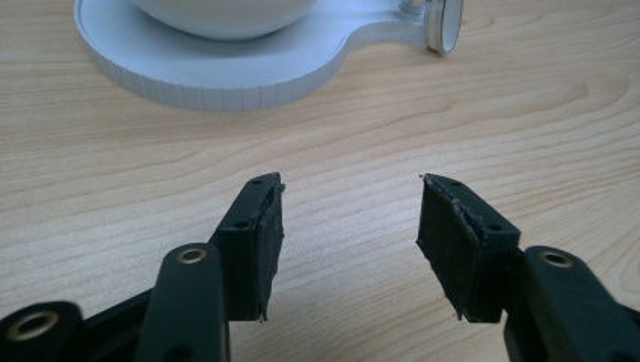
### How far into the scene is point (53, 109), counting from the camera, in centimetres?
16.3 centimetres

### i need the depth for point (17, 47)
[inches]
7.2 inches

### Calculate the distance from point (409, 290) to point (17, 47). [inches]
9.7 inches

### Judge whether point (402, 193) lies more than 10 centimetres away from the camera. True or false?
True

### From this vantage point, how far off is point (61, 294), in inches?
4.6 inches

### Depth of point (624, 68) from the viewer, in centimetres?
27.9 centimetres

